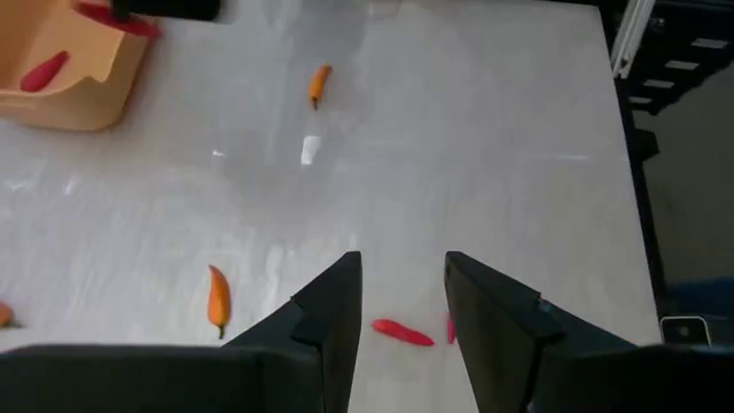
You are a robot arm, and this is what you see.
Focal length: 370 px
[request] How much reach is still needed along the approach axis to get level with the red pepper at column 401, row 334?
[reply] That'd be 17.1 cm.
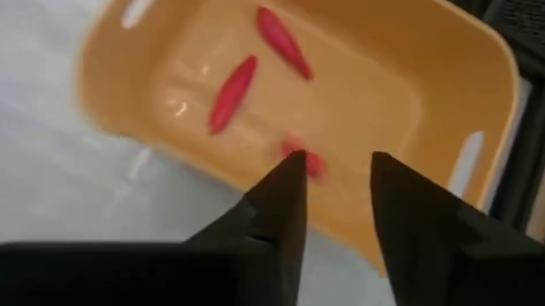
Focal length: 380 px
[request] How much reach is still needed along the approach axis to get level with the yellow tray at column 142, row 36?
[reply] That'd be 10.7 cm.
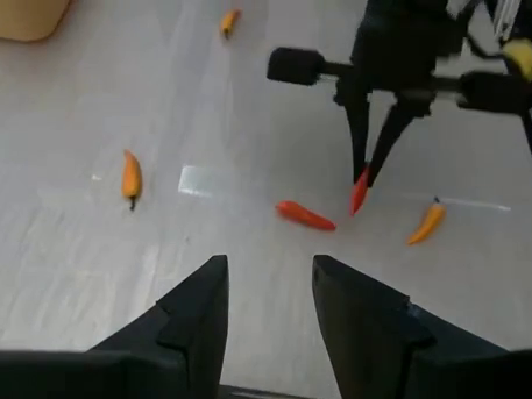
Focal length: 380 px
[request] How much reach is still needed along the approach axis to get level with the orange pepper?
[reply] That'd be 23.0 cm.
